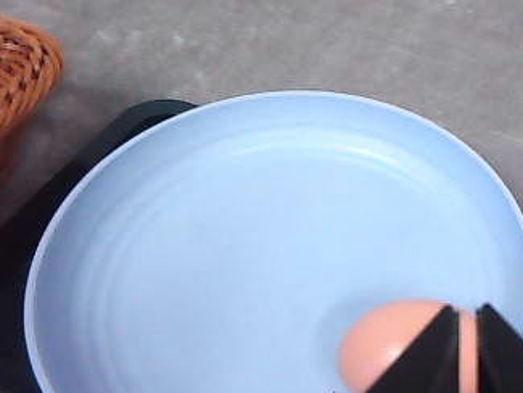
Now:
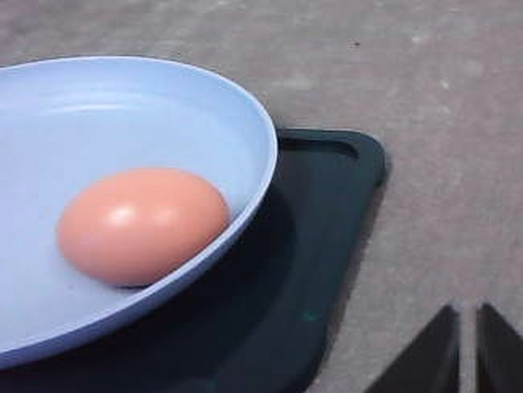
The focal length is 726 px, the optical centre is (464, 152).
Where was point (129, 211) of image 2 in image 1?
hidden
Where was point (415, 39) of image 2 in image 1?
out of view
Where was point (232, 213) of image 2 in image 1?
hidden
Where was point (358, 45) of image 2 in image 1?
out of view
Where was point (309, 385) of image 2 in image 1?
out of view
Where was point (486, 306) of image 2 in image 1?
on the gripper
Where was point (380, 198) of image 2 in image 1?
out of view
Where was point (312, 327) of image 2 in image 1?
out of view
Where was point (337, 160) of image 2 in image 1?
out of view
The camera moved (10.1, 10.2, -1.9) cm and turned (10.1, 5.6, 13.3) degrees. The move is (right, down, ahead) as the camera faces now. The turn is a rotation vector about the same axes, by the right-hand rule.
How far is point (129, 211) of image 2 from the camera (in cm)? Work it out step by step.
Match in image 1: hidden, so can't triangulate
Depth ≈ 26.1 cm
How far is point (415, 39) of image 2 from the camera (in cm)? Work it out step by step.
Match in image 1: out of view, so can't triangulate
Depth ≈ 47.2 cm
